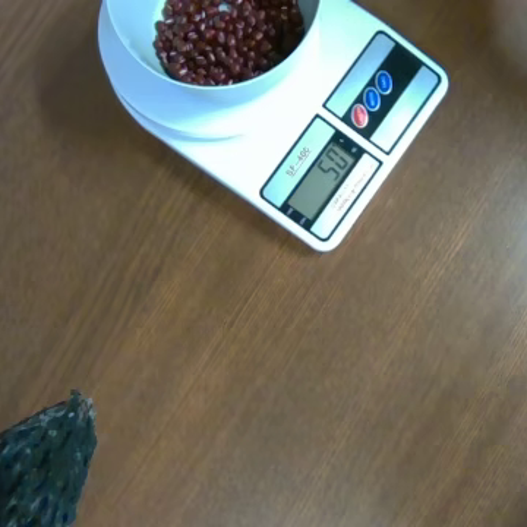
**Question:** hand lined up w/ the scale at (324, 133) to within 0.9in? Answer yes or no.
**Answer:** Yes

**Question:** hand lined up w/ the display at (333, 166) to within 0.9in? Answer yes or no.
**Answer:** Yes

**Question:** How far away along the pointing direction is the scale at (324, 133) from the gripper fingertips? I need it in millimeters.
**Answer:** 253mm

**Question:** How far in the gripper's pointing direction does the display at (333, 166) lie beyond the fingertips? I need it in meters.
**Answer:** 0.244m

